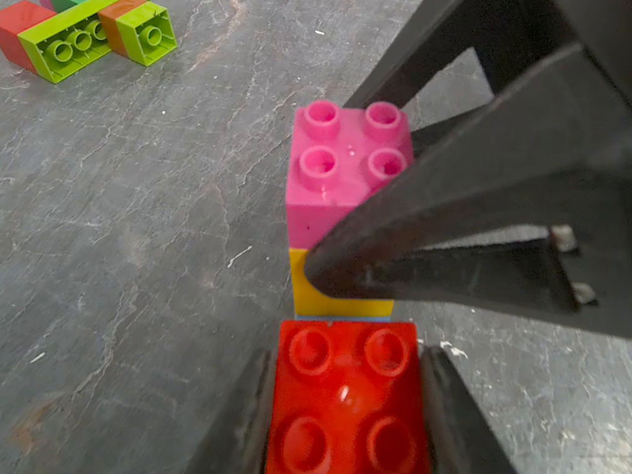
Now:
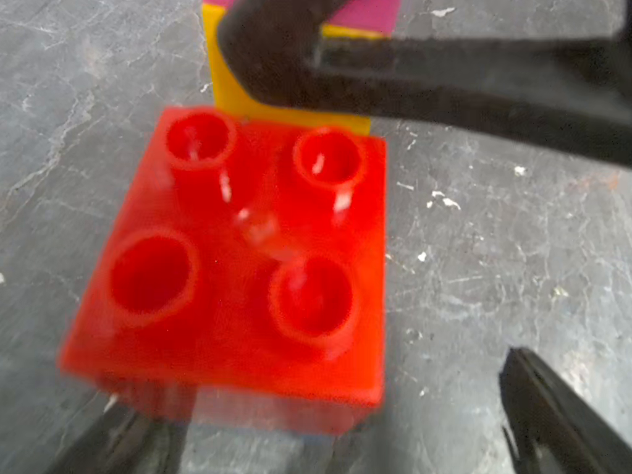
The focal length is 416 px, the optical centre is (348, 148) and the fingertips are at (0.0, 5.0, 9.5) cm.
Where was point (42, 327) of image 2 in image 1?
out of view
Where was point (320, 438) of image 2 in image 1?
out of view
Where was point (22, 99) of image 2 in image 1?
[77, 299]
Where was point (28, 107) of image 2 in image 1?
[83, 305]
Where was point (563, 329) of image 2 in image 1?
out of view
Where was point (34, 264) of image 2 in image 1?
[99, 469]
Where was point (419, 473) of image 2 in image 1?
out of view
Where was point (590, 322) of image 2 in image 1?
[598, 465]
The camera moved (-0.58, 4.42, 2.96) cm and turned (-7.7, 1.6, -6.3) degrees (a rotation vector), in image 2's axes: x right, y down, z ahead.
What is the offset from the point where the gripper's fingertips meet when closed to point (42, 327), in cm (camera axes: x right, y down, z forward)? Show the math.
Match in image 1: out of view, so can't triangulate
Depth by eye ≈ 12.6 cm
Right of the camera ≈ -9.3 cm
Down from the camera ≈ 5.1 cm
From the fingertips = (right, down, depth) - fingertips = (-9.3, 5.1, 12.6) - (0.0, 5.0, 9.5) = (-9.3, 0.1, 3.1) cm
Is that point where the fingertips would close? no
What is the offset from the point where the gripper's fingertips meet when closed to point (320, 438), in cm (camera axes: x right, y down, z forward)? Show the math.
Match in image 1: out of view, so can't triangulate
Depth by eye ≈ 11.9 cm
Right of the camera ≈ -0.8 cm
Down from the camera ≈ 7.8 cm
From the fingertips = (right, down, depth) - fingertips = (-0.8, 7.8, 11.9) - (0.0, 5.0, 9.5) = (-0.8, 2.8, 2.4) cm
Is that point where the fingertips would close? no
